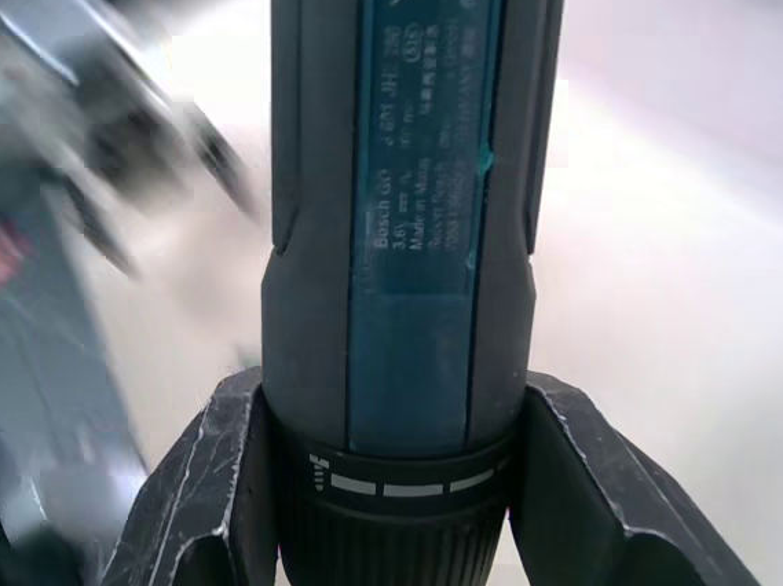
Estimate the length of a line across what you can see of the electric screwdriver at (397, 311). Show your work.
Actual size: about 3.5 cm
Edges: (264, 307), (532, 316)
Apparent size = sqrt((532 - 264)^2 + (316 - 307)^2) = 268 px
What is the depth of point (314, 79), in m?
0.060
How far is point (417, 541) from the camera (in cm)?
7.3
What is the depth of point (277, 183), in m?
0.067
